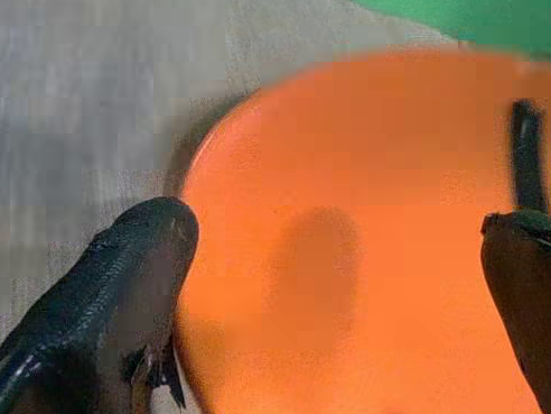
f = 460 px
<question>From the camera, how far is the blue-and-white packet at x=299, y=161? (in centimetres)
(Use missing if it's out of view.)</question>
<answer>missing</answer>
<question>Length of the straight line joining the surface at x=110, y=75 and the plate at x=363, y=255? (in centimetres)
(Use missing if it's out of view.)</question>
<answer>10.8</answer>
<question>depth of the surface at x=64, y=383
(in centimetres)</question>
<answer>6.1</answer>
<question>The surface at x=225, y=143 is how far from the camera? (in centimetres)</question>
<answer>14.5</answer>
